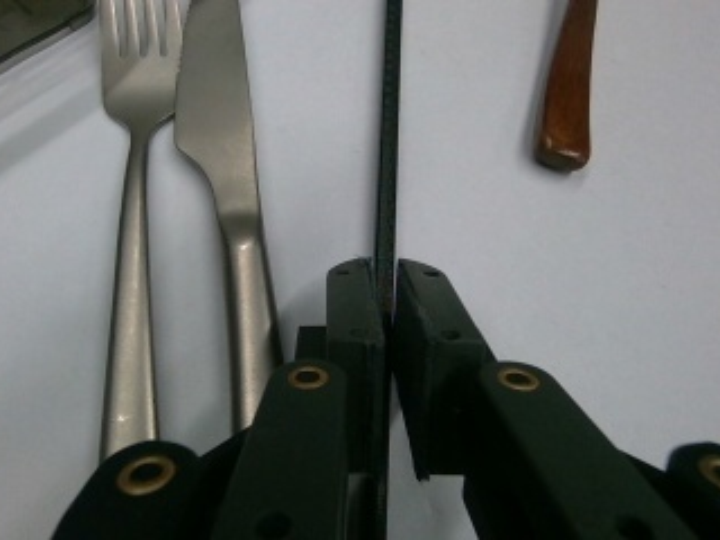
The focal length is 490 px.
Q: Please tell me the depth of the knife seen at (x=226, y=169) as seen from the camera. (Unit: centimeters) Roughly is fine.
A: about 13 centimeters
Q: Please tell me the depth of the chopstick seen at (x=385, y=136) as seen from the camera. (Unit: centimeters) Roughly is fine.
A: about 14 centimeters
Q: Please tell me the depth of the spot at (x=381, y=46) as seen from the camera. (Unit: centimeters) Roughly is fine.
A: about 17 centimeters
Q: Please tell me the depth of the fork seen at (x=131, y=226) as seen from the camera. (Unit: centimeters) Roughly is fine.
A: about 12 centimeters
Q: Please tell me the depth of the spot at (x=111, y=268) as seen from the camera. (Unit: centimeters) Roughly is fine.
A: about 11 centimeters
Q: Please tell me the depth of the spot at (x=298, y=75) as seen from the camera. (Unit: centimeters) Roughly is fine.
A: about 15 centimeters
